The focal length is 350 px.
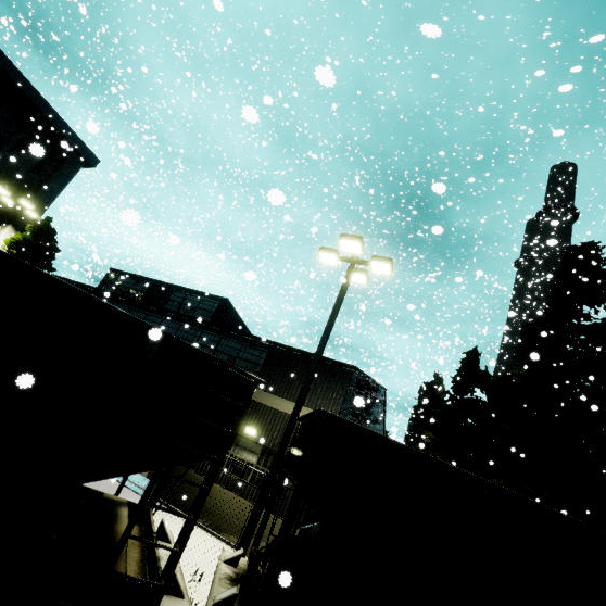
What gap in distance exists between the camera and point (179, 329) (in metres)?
17.8

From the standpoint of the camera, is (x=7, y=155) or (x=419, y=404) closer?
(x=7, y=155)

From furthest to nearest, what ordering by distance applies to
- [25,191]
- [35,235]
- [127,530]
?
[25,191] → [35,235] → [127,530]

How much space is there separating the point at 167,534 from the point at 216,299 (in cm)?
1679

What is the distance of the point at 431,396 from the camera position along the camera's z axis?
27.3 metres

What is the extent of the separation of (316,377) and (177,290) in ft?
42.6

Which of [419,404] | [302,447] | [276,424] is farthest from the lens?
[419,404]

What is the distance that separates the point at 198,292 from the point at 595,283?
72.3 feet

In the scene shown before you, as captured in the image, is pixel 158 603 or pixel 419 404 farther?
pixel 419 404

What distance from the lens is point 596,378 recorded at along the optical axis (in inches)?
684

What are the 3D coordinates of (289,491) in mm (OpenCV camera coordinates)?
(-518, 6979, 12813)

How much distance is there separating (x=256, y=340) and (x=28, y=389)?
1249 cm

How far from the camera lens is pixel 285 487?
13.0 meters

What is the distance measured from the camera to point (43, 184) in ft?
69.6

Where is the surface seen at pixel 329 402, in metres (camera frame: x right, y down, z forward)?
(1.06, 4.01, 14.03)

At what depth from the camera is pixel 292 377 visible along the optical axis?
49.0ft

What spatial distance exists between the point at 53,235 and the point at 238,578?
66.2 feet

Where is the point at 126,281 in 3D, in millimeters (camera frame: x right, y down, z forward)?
(-12833, -1533, 24863)

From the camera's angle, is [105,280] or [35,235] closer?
[35,235]

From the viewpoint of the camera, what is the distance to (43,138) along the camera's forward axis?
2095 centimetres

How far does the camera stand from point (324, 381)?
1450 centimetres

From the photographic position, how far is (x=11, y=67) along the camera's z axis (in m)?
18.1

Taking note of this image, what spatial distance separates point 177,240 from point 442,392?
90.5 feet
